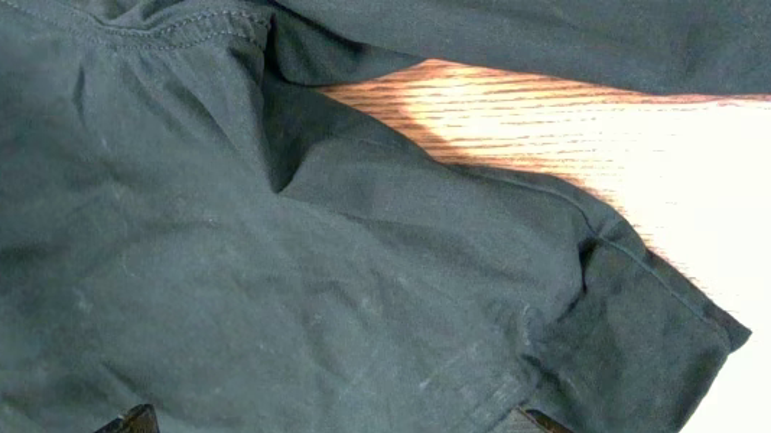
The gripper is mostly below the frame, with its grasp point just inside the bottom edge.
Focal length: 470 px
| the shorts near (247, 287) lateral offset from jaws | left by 4 centimetres |
| forward gap from the jaw tips along the tool axis to the shorts near (247, 287) | 12 centimetres |
